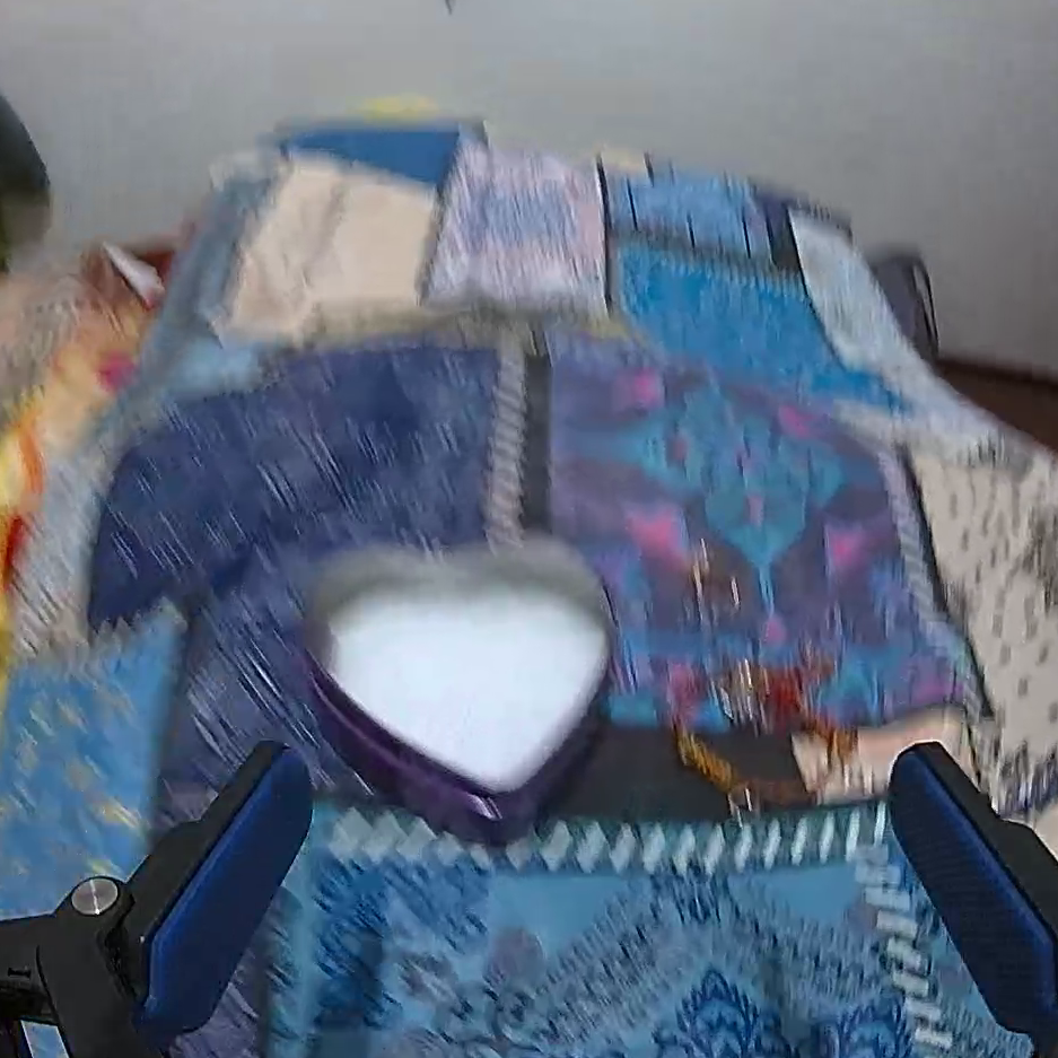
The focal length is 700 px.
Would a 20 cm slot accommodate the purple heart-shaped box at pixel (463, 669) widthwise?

yes

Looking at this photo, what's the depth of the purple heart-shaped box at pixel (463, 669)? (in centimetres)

20.7 cm

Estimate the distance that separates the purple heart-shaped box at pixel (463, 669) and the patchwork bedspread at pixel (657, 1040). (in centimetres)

12.3 cm

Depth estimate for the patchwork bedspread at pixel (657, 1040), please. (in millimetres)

149 mm

